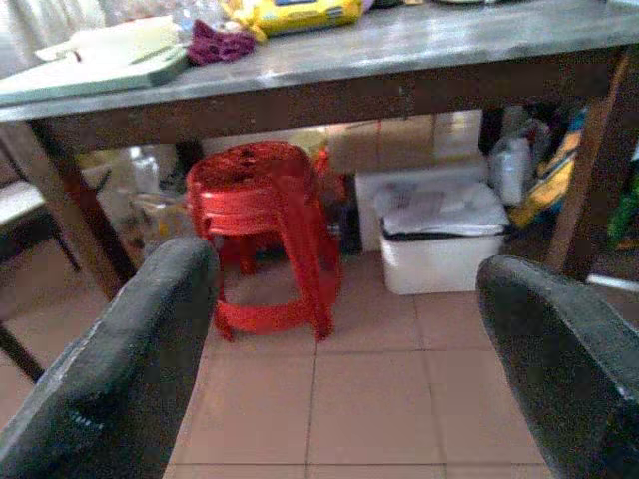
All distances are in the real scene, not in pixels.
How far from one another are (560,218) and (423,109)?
397 millimetres

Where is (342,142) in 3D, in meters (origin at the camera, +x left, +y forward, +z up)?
(-0.056, 1.128, 0.268)

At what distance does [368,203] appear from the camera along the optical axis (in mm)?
1204

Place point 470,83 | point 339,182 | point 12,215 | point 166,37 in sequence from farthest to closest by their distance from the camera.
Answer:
1. point 339,182
2. point 12,215
3. point 166,37
4. point 470,83

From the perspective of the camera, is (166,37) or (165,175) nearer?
(166,37)

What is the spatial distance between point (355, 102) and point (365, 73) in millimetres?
62

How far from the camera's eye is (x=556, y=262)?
2.742ft

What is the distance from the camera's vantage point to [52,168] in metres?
0.731

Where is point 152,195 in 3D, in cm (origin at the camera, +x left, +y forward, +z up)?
(48.7, 115.7, 12.4)

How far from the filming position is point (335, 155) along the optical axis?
115.6cm

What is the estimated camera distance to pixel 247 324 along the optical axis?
101.1 cm

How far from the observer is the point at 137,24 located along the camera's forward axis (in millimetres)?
728

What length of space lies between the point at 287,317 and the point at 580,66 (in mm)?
760

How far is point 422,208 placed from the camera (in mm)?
1038

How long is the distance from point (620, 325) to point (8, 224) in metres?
1.160

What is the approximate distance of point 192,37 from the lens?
2.695 ft

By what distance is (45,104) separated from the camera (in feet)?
2.097

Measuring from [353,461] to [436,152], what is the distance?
2.703 ft

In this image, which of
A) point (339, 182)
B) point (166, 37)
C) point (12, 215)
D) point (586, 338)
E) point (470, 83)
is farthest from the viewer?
point (339, 182)

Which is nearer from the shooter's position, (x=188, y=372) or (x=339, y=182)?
(x=188, y=372)

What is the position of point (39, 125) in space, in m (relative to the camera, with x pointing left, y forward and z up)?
(0.480, 0.683, 0.192)

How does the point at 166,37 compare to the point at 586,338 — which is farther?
the point at 166,37

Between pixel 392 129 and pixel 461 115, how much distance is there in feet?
0.626
